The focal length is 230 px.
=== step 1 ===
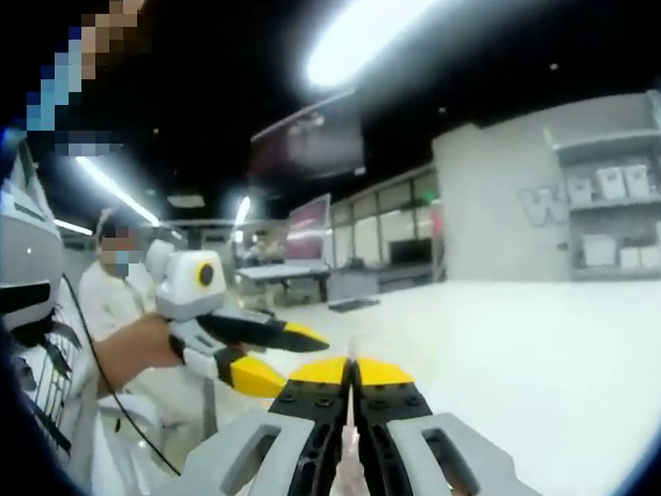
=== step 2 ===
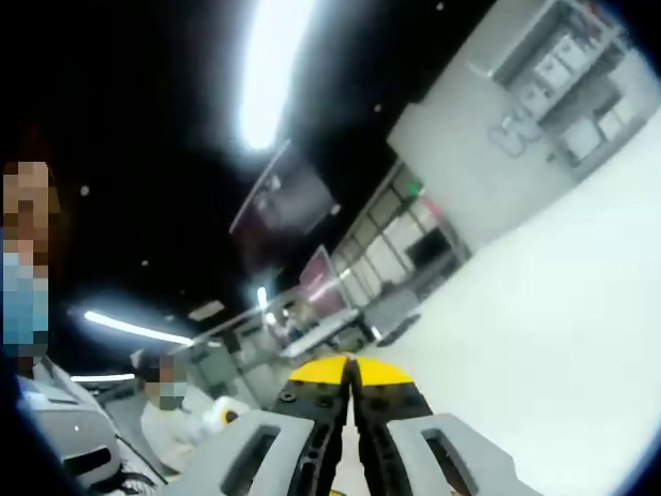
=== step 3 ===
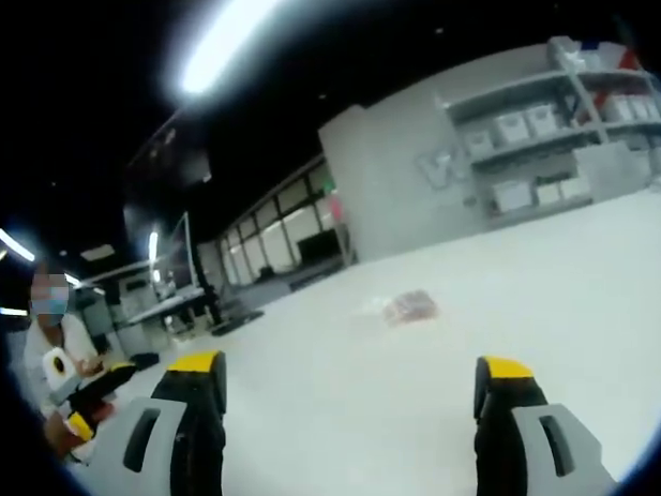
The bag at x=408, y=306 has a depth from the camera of 1.0 ft.
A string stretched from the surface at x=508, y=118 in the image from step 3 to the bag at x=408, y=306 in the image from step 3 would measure 6.6 ft.
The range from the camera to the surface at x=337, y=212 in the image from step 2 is 2.3 ft.
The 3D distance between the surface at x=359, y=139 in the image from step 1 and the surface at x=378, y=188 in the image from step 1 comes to 13.5 ft.
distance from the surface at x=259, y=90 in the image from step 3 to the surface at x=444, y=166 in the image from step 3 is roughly 7.3 ft
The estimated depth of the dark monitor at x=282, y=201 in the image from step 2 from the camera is 2.7 ft.
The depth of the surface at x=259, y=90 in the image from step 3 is 6.4 ft.
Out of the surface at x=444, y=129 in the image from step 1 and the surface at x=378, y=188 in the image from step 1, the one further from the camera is the surface at x=378, y=188 in the image from step 1.
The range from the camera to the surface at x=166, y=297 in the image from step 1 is 0.5 ft.
